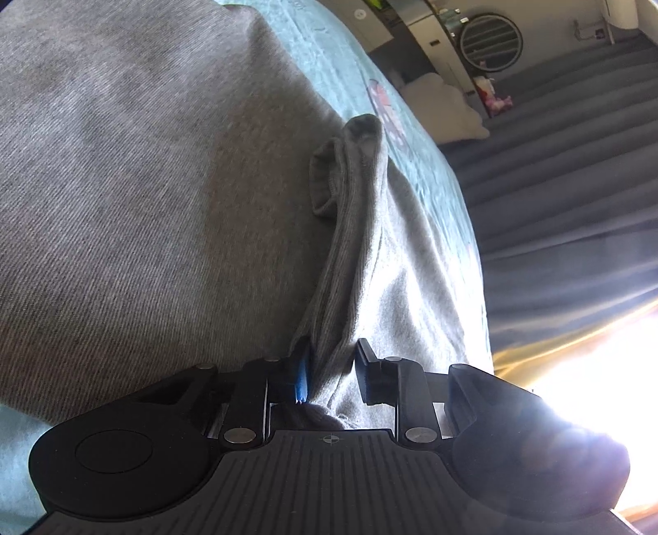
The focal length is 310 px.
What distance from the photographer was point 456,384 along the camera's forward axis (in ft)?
0.279

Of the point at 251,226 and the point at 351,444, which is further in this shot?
the point at 251,226

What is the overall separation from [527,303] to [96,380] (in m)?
1.390

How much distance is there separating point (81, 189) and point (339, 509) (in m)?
0.133

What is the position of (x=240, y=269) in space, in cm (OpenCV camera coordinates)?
(-4.5, -0.2, 15.0)

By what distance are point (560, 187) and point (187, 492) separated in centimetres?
165.4

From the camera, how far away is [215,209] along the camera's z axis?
145 mm

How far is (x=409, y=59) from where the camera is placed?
127.5 centimetres

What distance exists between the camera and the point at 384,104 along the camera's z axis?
45.5 cm

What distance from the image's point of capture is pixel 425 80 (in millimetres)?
1197

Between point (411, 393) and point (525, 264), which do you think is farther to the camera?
point (525, 264)

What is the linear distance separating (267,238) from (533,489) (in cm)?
16.3

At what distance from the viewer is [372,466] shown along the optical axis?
0.173ft

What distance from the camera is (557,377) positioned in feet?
3.276

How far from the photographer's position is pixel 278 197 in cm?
18.7

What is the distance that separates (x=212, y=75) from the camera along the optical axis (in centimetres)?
15.5

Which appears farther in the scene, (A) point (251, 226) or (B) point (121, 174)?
(A) point (251, 226)

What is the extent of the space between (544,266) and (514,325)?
31.1 centimetres

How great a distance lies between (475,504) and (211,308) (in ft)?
0.400

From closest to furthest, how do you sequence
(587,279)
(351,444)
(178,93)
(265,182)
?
(351,444) < (178,93) < (265,182) < (587,279)

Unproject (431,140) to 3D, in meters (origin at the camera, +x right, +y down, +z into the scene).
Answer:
(0.242, -0.323, 0.678)

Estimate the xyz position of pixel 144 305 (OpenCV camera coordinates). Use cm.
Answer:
(-7.2, 1.2, 10.4)

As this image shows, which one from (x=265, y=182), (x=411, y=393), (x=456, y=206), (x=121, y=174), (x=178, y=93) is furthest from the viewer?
(x=456, y=206)
